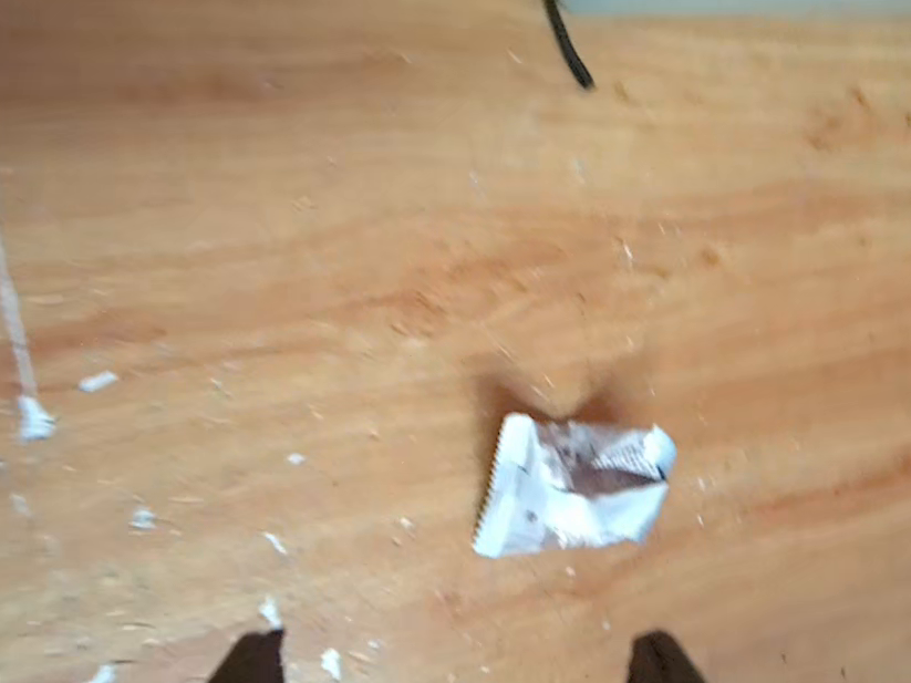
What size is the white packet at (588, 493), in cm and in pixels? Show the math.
Physical span ≈ 6.8 cm
Edge pixels: (490, 484), (663, 501)
Apparent span = √((663 − 490)² + (501 − 484)²) = 174 px
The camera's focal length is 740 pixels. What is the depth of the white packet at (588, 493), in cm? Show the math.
Distance from the camera = focal length × physical span / apparent span = 740 × 6.8 / 174 = 28.9 cm
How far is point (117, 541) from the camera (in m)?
0.234
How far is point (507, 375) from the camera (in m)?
0.299
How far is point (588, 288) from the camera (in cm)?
32.0
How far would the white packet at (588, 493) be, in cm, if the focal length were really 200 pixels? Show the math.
Distance from the camera = focal length × physical span / apparent span = 200 × 6.8 / 174 = 7.8 cm
